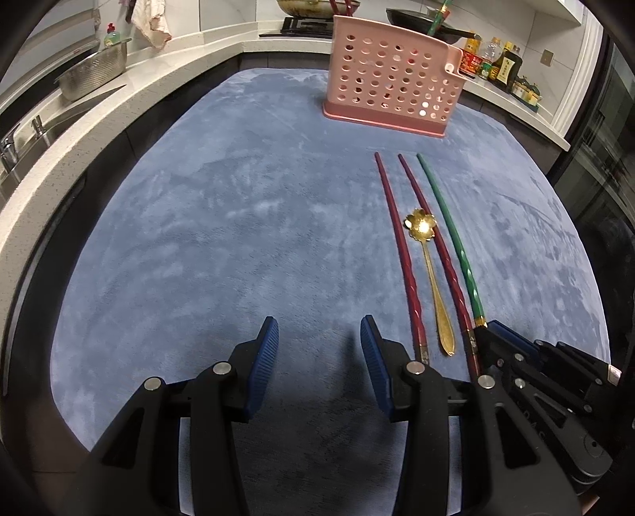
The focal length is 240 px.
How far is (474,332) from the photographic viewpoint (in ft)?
0.483

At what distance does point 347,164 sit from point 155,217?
0.193 m

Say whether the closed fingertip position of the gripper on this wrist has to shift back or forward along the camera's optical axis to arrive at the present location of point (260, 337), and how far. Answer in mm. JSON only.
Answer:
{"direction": "back", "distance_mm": 31}

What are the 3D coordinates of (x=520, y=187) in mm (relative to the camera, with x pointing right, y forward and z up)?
(314, 271, 110)

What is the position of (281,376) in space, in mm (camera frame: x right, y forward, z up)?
(-22, 130, -69)

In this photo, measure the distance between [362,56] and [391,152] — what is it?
0.127 metres

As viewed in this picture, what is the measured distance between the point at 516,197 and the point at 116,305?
1.532ft

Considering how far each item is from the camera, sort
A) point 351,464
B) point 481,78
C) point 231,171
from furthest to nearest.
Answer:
point 481,78
point 231,171
point 351,464

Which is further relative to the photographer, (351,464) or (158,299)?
(158,299)

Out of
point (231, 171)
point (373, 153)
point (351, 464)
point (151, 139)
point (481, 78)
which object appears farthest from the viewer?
point (481, 78)

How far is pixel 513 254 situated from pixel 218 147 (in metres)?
0.341

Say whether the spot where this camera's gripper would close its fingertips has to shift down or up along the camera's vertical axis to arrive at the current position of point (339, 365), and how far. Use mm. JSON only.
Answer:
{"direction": "down", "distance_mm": 30}

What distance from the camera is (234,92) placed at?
33.2 cm

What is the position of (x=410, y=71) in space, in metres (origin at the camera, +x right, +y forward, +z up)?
(0.113, 0.220, 0.229)

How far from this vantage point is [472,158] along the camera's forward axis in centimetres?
28.3

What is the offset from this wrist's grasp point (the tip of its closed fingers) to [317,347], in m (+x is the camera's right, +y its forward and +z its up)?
(0.000, 0.011, -0.020)

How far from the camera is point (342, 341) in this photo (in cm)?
14.5

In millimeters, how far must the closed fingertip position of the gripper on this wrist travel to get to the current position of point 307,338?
21

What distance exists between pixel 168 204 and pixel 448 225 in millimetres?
260

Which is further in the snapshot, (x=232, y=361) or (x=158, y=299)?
(x=158, y=299)

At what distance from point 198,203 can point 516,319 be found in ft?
0.985

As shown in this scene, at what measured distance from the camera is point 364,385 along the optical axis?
5.15 inches

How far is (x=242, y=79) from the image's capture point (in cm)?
37.0

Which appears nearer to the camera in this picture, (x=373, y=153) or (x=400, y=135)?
(x=373, y=153)

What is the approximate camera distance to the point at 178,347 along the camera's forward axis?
0.430 ft

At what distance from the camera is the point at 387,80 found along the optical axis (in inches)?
9.23

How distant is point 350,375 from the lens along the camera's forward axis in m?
0.134
